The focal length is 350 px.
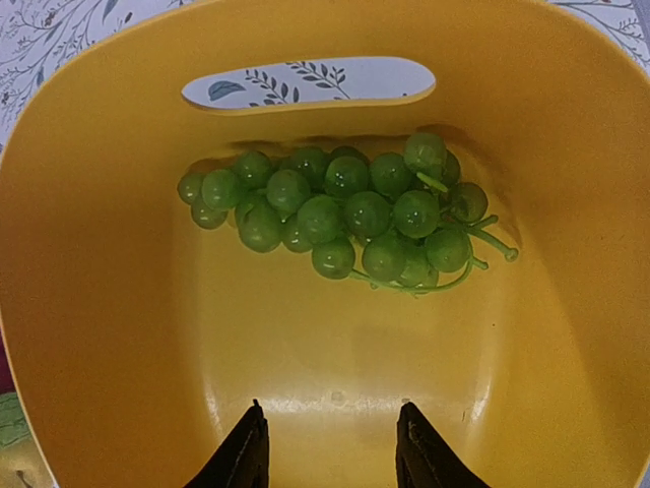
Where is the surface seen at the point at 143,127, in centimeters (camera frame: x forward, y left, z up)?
(10.9, 6.6, 4.2)

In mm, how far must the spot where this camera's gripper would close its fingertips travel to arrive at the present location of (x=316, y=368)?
93

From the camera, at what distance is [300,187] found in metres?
0.14

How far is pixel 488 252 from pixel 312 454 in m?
0.16

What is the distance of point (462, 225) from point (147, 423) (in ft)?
0.64

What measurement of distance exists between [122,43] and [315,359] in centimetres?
17.0

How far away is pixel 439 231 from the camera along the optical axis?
0.14m

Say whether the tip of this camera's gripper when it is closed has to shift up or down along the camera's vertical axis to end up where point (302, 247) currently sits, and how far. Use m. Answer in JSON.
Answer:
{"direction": "up", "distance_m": 0.050}

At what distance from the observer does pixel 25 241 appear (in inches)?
3.72

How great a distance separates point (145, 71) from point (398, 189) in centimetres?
10.0

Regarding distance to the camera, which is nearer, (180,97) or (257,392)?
(180,97)

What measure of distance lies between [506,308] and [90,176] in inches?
7.70

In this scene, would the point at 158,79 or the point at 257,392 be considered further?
the point at 257,392

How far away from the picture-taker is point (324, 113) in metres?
0.13

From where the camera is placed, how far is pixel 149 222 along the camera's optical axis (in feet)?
0.52

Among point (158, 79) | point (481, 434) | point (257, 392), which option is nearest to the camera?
point (158, 79)

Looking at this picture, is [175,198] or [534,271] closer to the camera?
[534,271]

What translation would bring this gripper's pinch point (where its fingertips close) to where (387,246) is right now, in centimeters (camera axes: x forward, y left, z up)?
(3.9, -2.2, 5.1)

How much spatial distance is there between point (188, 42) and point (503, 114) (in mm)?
105

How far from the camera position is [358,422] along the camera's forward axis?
0.18 m

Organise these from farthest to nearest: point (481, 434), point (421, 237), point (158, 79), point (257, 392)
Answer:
point (257, 392) > point (481, 434) > point (421, 237) > point (158, 79)

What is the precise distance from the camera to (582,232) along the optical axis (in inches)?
3.90

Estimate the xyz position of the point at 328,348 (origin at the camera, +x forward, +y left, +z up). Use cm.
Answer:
(18.1, -0.1, -5.7)

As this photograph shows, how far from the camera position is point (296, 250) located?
14.7cm

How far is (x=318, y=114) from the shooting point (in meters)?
0.13

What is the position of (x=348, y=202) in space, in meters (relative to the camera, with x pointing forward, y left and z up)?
(0.133, -0.009, 0.015)

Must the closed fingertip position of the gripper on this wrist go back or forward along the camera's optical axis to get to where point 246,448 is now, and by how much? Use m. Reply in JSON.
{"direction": "back", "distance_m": 0.024}
